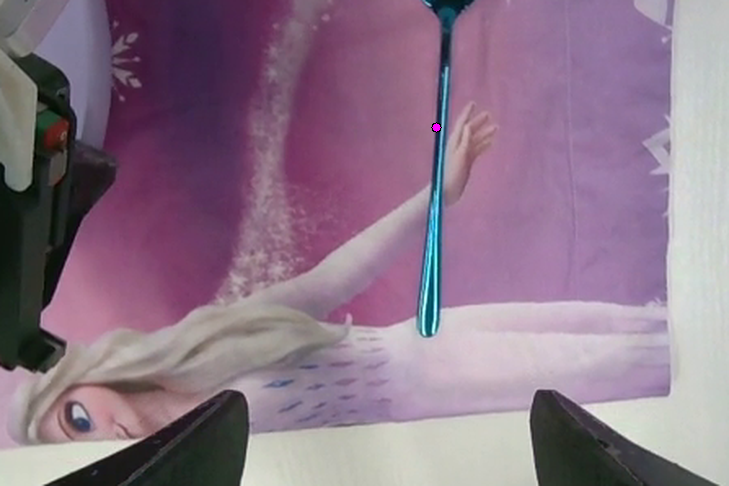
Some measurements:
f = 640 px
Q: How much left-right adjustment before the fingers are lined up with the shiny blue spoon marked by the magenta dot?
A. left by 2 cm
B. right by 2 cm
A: B
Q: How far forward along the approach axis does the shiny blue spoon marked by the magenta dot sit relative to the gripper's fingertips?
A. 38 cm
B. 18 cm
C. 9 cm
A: B
